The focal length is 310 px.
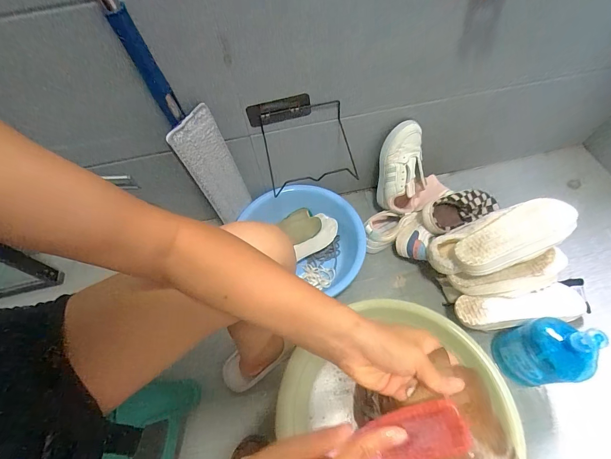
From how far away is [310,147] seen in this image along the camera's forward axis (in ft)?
2.489

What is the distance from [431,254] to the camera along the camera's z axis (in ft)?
2.335

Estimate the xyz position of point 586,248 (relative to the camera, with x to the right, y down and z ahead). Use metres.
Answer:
(0.727, 0.050, 0.803)

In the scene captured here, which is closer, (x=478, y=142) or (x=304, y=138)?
(x=304, y=138)

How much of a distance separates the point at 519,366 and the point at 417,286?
0.859 feet

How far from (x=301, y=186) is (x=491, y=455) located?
68.1cm

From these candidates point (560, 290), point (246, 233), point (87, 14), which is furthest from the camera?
point (560, 290)

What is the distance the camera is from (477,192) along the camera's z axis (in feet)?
2.714

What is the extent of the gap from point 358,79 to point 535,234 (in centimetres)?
47.2

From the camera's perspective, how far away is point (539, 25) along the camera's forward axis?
24.88 inches

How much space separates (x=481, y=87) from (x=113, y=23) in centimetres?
73.7

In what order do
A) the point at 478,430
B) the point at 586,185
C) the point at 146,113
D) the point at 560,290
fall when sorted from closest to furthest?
the point at 478,430 → the point at 146,113 → the point at 560,290 → the point at 586,185

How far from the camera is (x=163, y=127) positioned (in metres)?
0.607

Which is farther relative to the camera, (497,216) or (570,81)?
(570,81)

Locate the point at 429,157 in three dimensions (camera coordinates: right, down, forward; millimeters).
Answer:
(359, -209, 903)

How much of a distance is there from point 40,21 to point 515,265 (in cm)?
95.4

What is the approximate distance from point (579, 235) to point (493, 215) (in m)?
0.327

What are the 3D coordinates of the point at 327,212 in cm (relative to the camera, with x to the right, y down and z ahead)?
(6.2, -4.7, 87.0)

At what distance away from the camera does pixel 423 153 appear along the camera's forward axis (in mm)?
885

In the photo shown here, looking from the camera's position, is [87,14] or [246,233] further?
[87,14]

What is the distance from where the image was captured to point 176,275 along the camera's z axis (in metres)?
0.310

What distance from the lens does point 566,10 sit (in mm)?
618

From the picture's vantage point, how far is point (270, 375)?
754 millimetres
